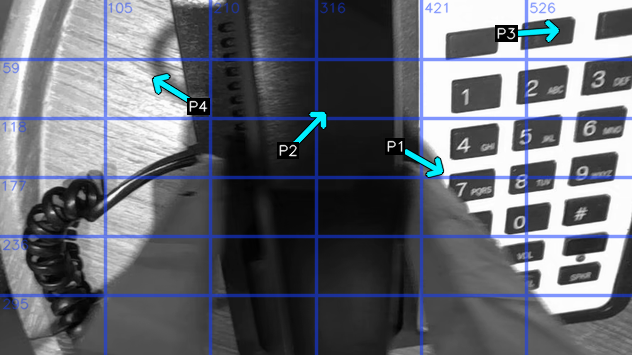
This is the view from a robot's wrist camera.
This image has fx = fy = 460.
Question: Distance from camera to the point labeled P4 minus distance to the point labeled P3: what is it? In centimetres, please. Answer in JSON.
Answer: {"answer_cm": 3.6}

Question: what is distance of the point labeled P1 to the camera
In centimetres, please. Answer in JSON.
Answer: {"answer_cm": 15.8}

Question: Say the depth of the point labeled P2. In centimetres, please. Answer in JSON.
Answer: {"answer_cm": 8.8}

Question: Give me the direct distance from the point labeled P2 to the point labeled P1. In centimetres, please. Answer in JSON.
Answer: {"answer_cm": 8.0}

